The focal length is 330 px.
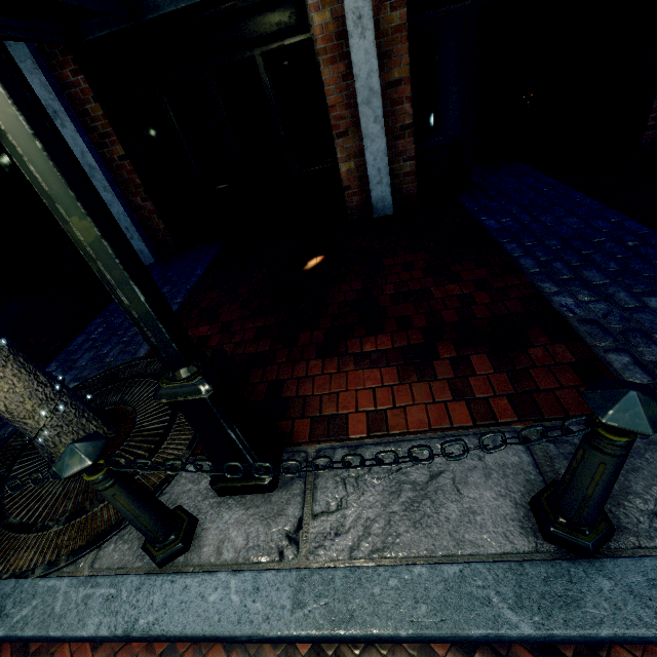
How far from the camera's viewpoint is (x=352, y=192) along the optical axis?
16.1 feet

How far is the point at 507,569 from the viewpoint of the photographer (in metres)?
1.39

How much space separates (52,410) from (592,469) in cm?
292

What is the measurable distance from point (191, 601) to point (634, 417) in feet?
6.37

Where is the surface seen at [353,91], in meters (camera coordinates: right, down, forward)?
(0.32, -2.99, 4.16)

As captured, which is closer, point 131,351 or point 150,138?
point 131,351

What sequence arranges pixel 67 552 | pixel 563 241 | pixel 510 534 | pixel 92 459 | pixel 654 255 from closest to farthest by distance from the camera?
pixel 92 459 → pixel 510 534 → pixel 67 552 → pixel 654 255 → pixel 563 241

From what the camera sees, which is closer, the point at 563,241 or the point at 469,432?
the point at 469,432

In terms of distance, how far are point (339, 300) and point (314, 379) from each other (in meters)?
1.08

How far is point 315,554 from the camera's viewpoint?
1.60 meters

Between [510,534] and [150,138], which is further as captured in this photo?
[150,138]

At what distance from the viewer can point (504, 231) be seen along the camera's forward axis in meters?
3.69

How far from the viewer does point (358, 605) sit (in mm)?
1404

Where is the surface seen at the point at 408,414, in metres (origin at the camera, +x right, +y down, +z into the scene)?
(0.52, 0.56, 2.13)

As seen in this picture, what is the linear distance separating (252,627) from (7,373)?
1.98 meters

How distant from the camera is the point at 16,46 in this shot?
3.88 metres

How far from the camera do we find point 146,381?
298 cm

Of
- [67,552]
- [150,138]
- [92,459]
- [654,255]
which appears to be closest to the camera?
[92,459]

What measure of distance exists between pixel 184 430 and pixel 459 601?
1950mm

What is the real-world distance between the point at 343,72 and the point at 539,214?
9.57ft

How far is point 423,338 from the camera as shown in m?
2.66

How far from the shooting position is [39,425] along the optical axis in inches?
84.8

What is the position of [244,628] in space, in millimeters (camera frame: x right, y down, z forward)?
(-364, 1305, 1428)
